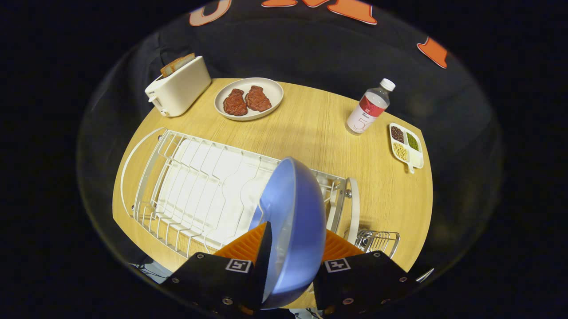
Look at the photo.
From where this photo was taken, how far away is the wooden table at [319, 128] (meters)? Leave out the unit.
0.343
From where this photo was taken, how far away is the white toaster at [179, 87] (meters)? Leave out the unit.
0.251
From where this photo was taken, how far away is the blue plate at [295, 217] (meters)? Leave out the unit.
0.086
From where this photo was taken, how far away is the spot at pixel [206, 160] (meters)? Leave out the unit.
0.281
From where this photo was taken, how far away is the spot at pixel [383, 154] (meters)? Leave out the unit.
0.329
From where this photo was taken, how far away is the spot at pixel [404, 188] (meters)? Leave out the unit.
0.294
